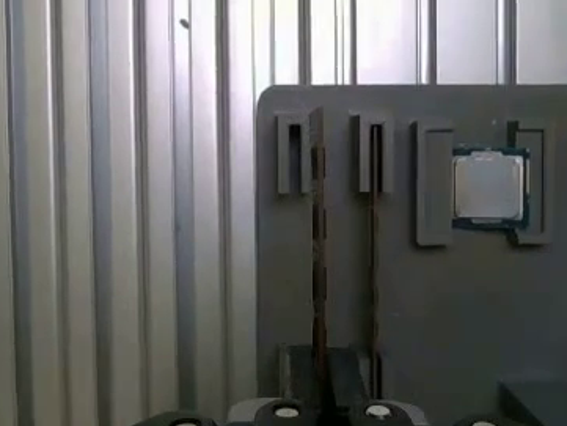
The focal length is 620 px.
- distance from camera to the grey fixture plate at pixel column 462, row 324? I need it in inches. Just the number.
= 11.9
- Find the distance between the processor chip at pixel column 490, row 183 and the camera. I need it in inches. Just the number.
= 11.3
- what is distance of the spot at pixel column 256, row 316 to the camera
I need it in inches. Just the number.
= 11.9
- Work out how far the spot at pixel column 154, row 30 is from the camera's viewpoint. I need it in inches. Just the number.
= 11.5
- Say the depth of the spot at pixel column 253, row 173. I need it in inches. Just the number.
= 11.7
- I need to know: is the spot at pixel column 190, row 33 over 5 inches from the camera? Return a boolean.
= true
- Estimate how far from the lens the spot at pixel column 142, row 255 is. I need it in inches. Just the number.
= 11.9
